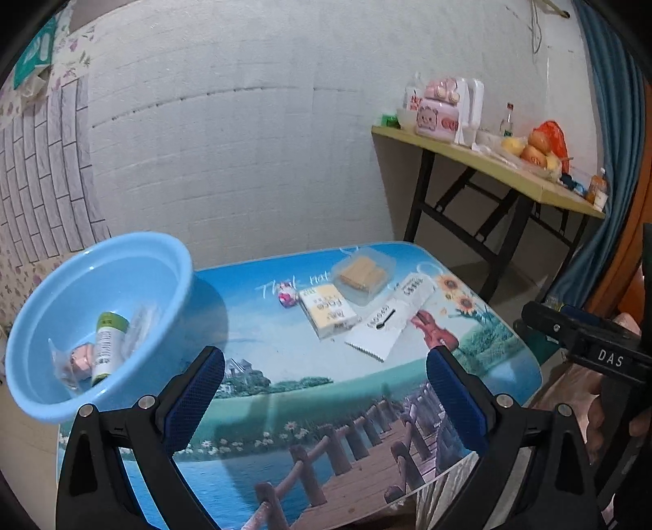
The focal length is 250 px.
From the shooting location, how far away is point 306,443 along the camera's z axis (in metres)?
0.172

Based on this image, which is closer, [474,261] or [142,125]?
[142,125]

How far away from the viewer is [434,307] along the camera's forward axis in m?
0.320

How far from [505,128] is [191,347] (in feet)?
4.155

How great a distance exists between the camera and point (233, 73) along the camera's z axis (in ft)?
1.568

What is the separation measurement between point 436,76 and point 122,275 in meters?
1.040

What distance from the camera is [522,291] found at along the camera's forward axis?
126.2cm

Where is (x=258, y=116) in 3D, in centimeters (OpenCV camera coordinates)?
(-18.7, -44.9, 58.3)

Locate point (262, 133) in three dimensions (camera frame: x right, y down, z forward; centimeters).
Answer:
(-18.0, -40.8, 61.8)

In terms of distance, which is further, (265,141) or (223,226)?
(223,226)

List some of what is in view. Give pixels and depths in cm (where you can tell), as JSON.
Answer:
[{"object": "green-capped bottle", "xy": [106, 347]}, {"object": "clear wrapper", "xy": [140, 330]}, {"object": "white brick wall", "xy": [244, 143], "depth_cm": 61.9}, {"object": "yellow-white box", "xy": [327, 311], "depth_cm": 27.3}, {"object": "long white sachet", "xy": [390, 322], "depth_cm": 26.8}, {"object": "small pink toy", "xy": [287, 298], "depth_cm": 29.8}]

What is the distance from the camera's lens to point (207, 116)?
1.741 feet

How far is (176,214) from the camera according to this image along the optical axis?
666 millimetres

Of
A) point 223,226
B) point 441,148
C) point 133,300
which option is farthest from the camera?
point 223,226

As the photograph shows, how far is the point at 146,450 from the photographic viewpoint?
0.131 ft

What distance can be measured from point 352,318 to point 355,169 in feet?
2.144

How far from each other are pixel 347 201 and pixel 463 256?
837mm

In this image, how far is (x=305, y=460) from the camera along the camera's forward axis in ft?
0.521
